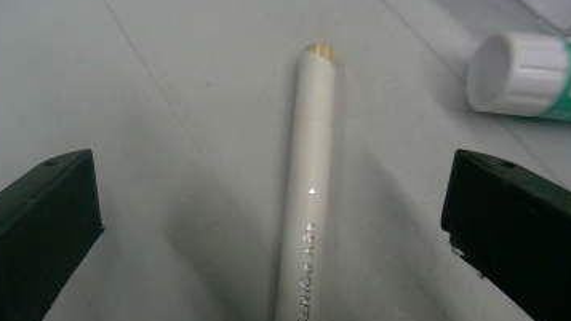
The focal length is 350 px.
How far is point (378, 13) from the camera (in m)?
0.133
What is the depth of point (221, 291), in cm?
10.9
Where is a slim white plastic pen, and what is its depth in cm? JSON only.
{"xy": [309, 189], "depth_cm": 10.5}
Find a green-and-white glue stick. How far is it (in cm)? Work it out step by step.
Location: (527, 75)
Edges: (519, 115), (528, 32)
Size in pixels = √((528 − 519)² + (115 − 32)²) = 83 px
True size ≈ 2.4 cm
Depth = focal length × true size / size in pixels = 350 × 2.4 / 83 = 10.1 cm
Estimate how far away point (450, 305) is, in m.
0.103
